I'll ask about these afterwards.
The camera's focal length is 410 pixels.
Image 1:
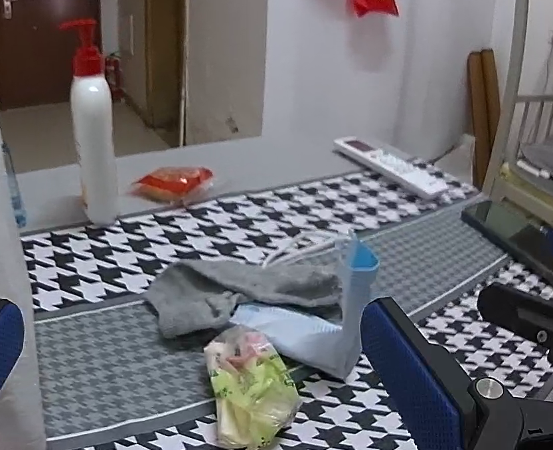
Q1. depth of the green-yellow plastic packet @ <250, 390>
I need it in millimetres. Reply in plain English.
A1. Measured from the camera, the green-yellow plastic packet @ <250, 390> is 215 millimeters away.

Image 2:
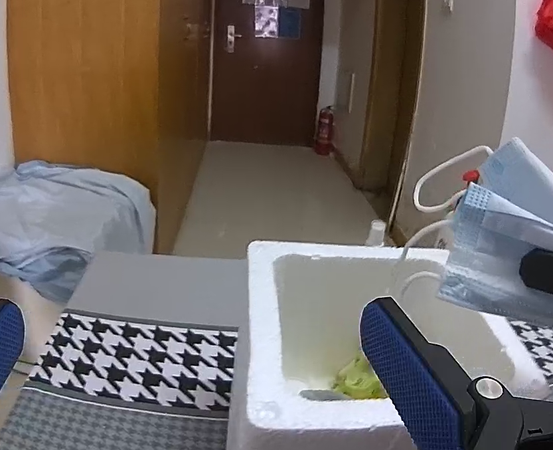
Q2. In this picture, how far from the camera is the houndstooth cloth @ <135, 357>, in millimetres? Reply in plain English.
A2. From where the picture was taken, the houndstooth cloth @ <135, 357> is about 402 millimeters away.

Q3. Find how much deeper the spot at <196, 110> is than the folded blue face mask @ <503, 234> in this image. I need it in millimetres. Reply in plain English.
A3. Along the depth axis, the spot at <196, 110> lies beyond the folded blue face mask @ <503, 234> by 2494 millimeters.

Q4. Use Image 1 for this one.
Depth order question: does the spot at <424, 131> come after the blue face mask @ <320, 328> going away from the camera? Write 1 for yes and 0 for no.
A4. 1

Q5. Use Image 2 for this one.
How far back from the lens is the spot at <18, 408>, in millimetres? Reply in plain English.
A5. The spot at <18, 408> is at a depth of 301 millimeters.

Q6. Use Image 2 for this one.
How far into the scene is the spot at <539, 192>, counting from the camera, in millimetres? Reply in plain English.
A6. The camera sees the spot at <539, 192> at a depth of 184 millimeters.

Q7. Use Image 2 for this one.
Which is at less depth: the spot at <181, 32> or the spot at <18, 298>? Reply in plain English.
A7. When the spot at <181, 32> and the spot at <18, 298> are compared by distance to the camera, the closer is the spot at <18, 298>.

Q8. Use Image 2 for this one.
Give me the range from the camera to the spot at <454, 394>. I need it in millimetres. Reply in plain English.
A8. The image puts the spot at <454, 394> at a depth of 78 millimeters.

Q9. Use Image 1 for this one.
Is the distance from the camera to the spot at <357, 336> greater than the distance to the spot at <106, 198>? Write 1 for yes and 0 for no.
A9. 0

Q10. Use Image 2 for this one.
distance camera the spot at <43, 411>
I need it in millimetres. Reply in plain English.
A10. Looking through the camera, the spot at <43, 411> is about 308 millimeters away.

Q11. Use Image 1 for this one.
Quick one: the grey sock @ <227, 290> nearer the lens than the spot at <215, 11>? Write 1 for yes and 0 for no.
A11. 1

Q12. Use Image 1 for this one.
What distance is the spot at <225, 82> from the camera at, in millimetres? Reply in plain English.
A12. The spot at <225, 82> has a depth from the camera of 1705 millimeters.

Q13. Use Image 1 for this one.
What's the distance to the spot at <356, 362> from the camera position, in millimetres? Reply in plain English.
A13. The distance from the camera to the spot at <356, 362> is 265 millimeters.

